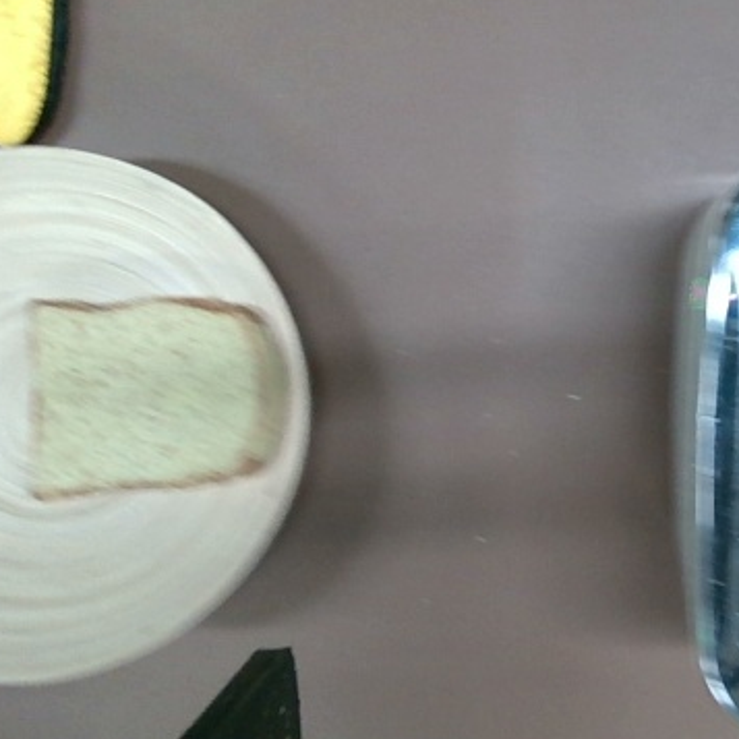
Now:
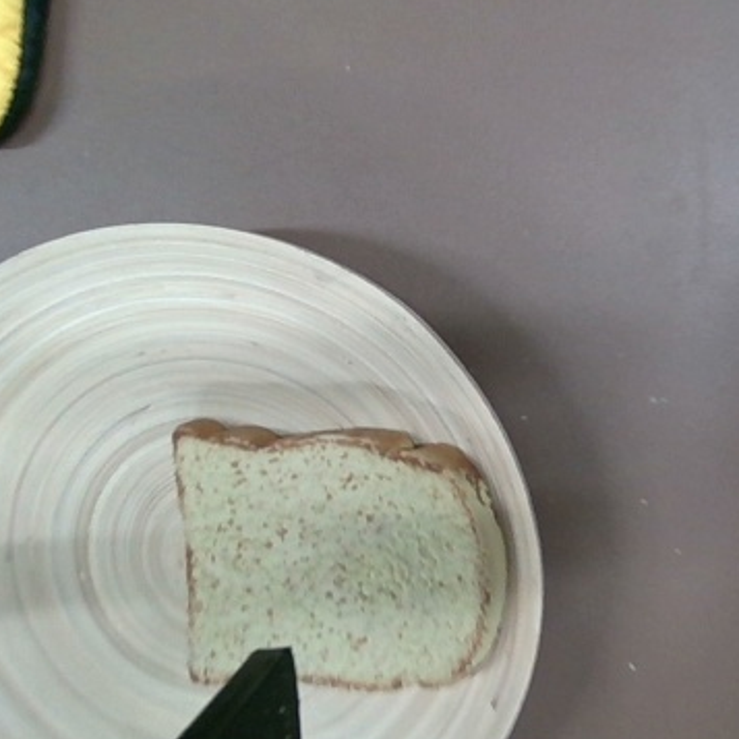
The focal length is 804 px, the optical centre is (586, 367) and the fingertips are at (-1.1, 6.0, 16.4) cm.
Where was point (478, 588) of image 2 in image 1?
[259, 396]
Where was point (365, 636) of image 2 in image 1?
[174, 445]
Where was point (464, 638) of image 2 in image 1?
[247, 434]
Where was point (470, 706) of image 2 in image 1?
[251, 495]
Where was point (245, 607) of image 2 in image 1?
[79, 433]
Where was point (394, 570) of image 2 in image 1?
[197, 390]
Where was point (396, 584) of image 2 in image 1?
[198, 401]
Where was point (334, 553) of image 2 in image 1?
[151, 383]
